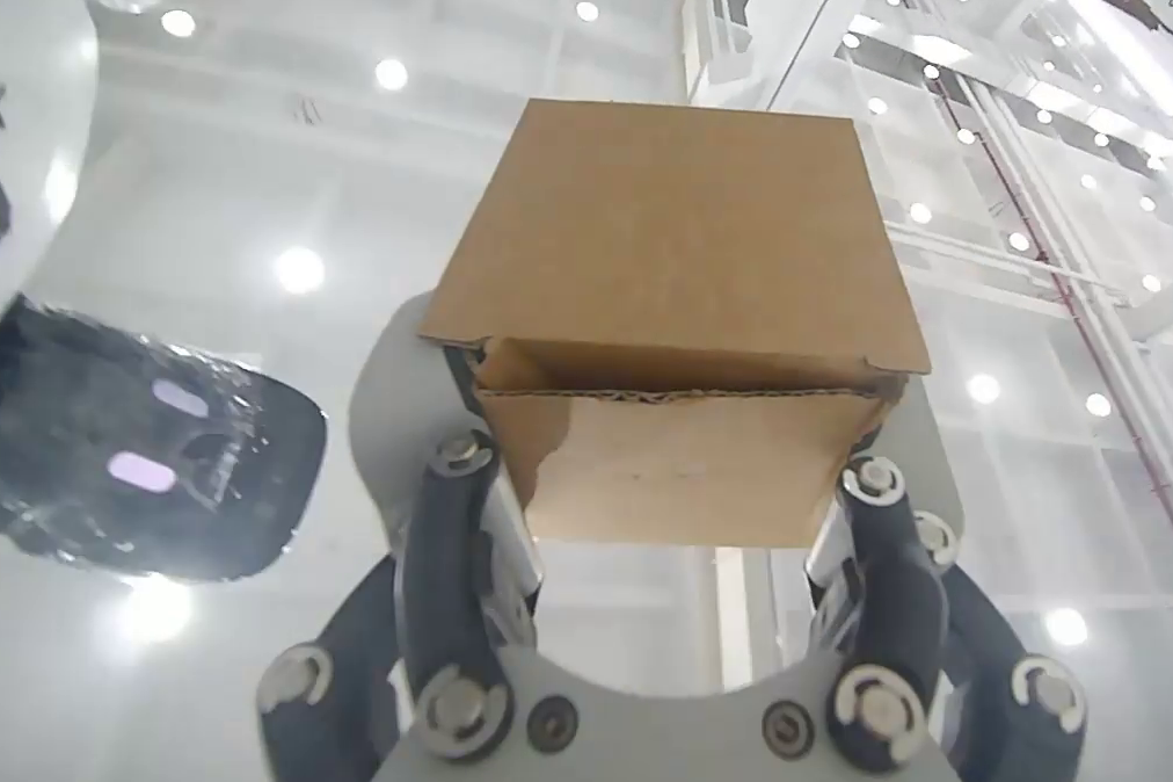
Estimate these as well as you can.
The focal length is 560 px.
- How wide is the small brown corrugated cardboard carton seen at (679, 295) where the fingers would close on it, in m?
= 0.08
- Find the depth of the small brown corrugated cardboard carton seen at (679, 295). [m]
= 0.09
